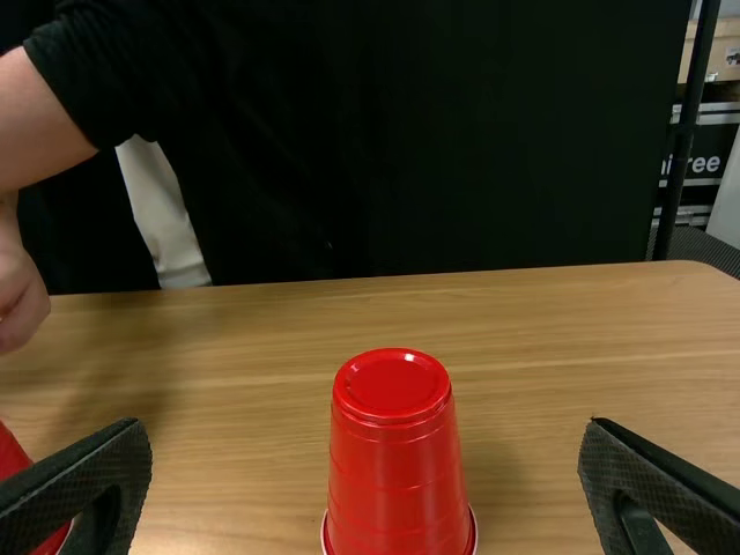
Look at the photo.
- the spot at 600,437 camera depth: 3 in
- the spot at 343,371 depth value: 10 in
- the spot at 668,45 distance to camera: 27 in
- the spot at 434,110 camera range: 26 in
